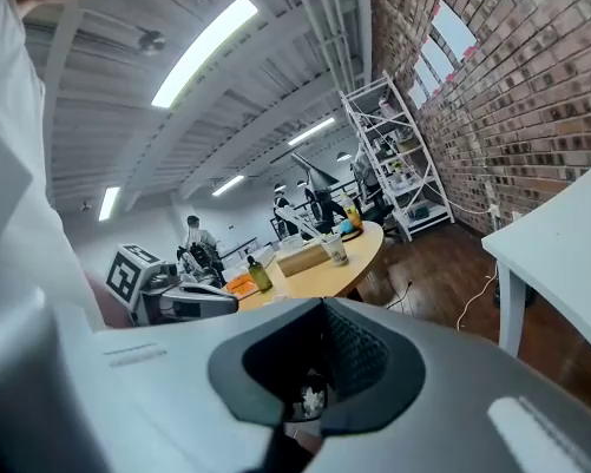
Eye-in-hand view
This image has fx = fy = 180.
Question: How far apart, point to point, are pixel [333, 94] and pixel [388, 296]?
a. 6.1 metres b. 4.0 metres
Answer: b.

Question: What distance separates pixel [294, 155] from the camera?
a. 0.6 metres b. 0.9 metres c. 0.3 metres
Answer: b.

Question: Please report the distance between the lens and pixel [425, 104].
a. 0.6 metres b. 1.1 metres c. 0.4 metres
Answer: b.

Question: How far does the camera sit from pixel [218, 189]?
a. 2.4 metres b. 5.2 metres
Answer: b.

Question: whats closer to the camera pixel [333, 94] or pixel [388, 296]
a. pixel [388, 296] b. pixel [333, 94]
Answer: a.

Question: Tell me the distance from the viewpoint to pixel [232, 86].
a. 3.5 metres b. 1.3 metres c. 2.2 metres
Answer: c.

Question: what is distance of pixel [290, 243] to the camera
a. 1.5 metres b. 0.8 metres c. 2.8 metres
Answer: b.

